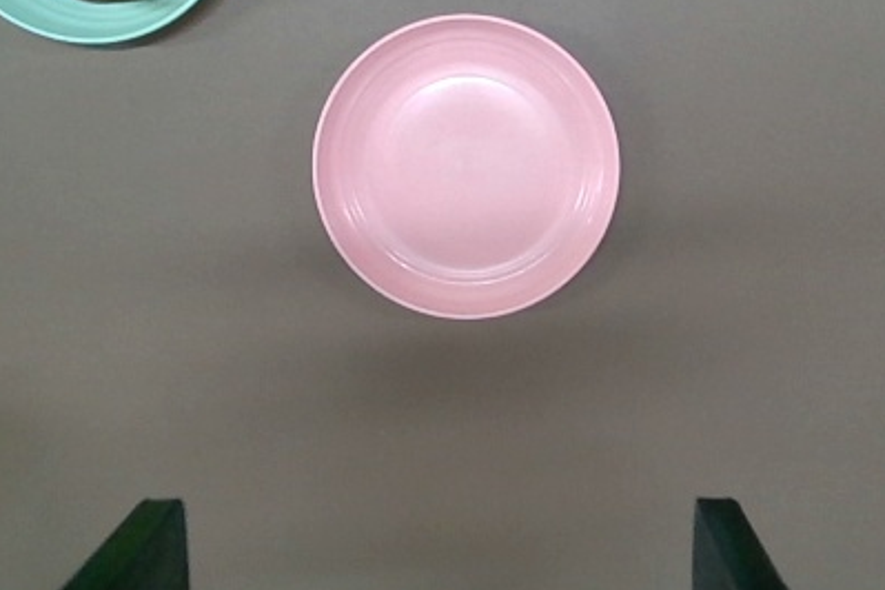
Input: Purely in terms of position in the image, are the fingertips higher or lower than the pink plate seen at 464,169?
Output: Lower
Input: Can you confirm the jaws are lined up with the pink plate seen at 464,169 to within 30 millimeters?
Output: No
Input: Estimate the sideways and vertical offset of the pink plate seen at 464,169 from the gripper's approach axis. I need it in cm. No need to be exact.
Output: 1 centimeter to the left, 4 centimeters up
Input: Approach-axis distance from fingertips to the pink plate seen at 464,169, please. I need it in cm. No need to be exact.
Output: 42 centimeters
